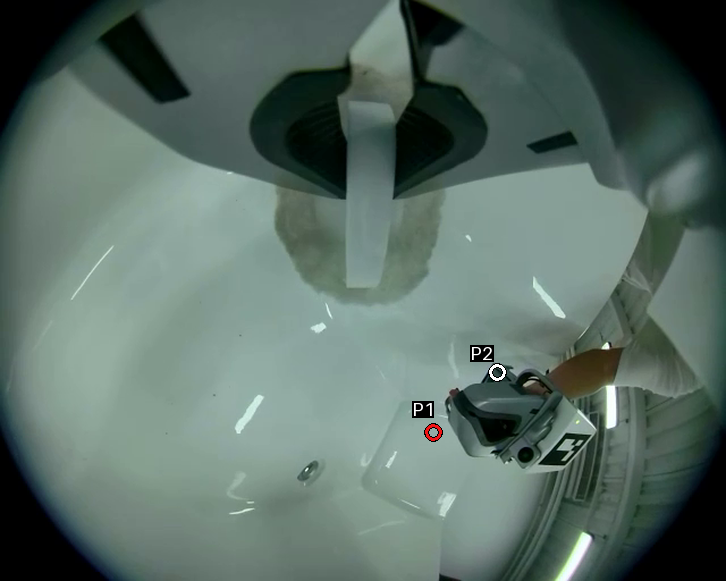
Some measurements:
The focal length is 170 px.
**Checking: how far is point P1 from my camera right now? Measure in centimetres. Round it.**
65

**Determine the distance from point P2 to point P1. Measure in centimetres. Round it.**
77

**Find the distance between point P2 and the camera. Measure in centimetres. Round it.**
20

